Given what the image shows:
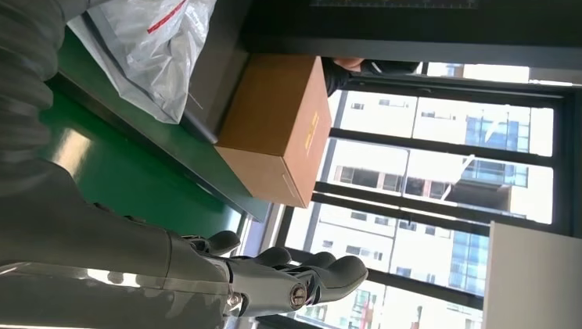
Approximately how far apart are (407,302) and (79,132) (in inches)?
99.36

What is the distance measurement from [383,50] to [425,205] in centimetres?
241.8

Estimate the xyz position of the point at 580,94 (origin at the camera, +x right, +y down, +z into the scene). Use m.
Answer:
(2.099, -0.511, 2.523)

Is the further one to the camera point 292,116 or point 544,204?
point 544,204

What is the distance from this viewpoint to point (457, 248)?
96.79 inches

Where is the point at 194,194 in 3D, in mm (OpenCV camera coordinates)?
(-165, 52, 565)

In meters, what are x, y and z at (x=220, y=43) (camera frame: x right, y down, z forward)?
(-0.089, -0.152, 0.420)

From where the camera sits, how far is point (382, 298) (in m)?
2.459

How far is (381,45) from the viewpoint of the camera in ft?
1.377

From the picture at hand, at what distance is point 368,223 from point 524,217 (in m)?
1.063

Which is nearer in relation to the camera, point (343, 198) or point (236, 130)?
point (236, 130)

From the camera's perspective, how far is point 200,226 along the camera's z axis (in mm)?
598

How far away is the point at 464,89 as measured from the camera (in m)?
2.895

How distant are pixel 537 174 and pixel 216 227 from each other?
2.676m

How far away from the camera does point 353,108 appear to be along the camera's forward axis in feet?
10.491

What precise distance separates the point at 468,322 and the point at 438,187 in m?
0.963

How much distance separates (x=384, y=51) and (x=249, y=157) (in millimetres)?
228

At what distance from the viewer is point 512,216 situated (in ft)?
7.986

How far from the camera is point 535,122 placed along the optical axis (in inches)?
104.61

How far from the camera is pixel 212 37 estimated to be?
0.402m

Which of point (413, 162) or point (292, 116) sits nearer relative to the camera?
point (292, 116)
